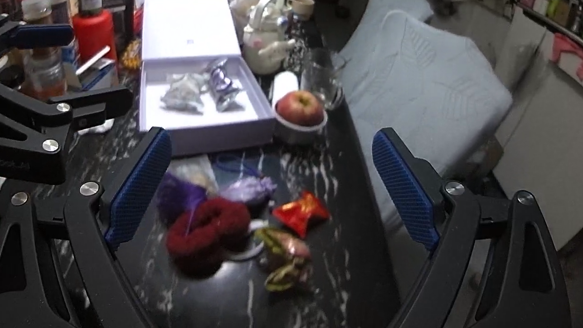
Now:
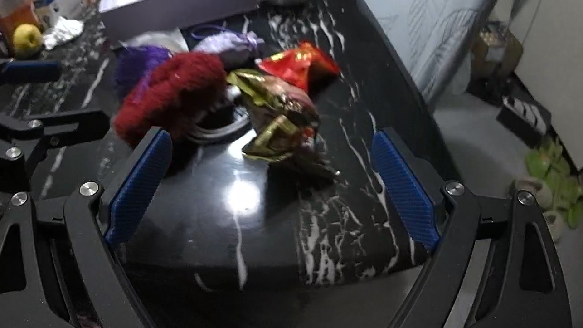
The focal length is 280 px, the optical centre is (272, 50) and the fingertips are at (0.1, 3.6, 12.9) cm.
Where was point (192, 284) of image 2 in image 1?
out of view
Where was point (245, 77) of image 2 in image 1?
[268, 234]
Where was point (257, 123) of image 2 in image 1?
[271, 259]
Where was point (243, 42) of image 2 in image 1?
[262, 190]
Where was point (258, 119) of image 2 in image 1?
[272, 258]
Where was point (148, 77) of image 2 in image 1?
[192, 214]
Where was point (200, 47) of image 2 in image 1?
[231, 193]
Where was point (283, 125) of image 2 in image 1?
[291, 271]
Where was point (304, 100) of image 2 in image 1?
[305, 253]
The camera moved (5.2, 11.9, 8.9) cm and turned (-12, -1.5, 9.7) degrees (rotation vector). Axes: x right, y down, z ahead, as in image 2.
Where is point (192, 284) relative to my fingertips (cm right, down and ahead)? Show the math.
In image 1: out of view, so can't triangulate
Estimated depth ≈ 13.2 cm
Right of the camera ≈ -5.3 cm
Down from the camera ≈ 15.6 cm
Offset = (right, down, depth) - fingertips = (-5.3, 15.6, 13.2) - (0.1, 3.6, 12.9) = (-5.4, 12.0, 0.3) cm
Is that point where the fingertips would close? no
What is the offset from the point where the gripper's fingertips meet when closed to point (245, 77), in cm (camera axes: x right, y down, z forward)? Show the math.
In image 1: (268, 234)
Lens distortion: too large to triangulate
Estimated depth ≈ 20.4 cm
Right of the camera = (x - centre x) * depth / focal length = (245 - 272) * 20.4 / 280 = -2.0 cm
Down from the camera = (y - centre y) * depth / focal length = (77 - 50) * 20.4 / 280 = 2.0 cm
Offset = (right, down, depth) - fingertips = (-2.0, 2.0, 20.4) - (0.1, 3.6, 12.9) = (-2.1, -1.6, 7.5) cm
Is that point where the fingertips would close? no
